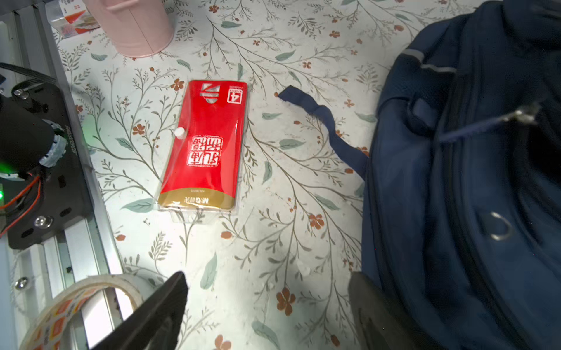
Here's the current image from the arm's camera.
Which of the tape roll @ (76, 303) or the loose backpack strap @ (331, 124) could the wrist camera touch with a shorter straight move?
the tape roll
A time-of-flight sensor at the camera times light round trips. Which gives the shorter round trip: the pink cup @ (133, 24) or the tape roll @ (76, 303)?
the tape roll
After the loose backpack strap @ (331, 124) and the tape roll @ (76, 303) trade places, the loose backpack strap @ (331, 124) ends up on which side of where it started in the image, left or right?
left
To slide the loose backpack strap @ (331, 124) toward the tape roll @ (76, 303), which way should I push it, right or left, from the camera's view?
left
